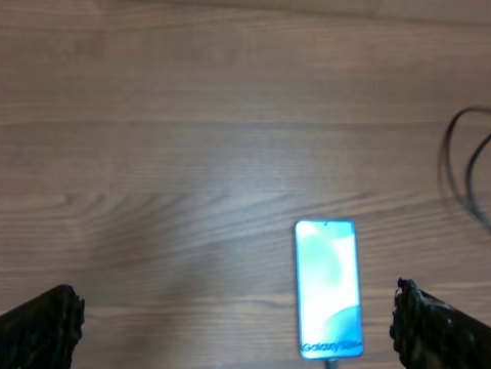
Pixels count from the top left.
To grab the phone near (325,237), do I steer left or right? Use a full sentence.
Relative to the end effector, the phone near (325,237) falls on the right.

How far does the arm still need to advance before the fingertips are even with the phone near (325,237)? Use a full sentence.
The axial distance from the jaws to the phone near (325,237) is 26.4 cm.

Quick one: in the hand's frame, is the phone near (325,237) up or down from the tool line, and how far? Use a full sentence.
The TCP, moving up or down in the gripper frame to center on the phone near (325,237), needs to go 16.2 cm down.

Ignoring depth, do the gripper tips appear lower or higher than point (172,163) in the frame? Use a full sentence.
In the frame, the gripper tips appear lower than point (172,163).

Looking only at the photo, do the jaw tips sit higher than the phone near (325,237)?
No.

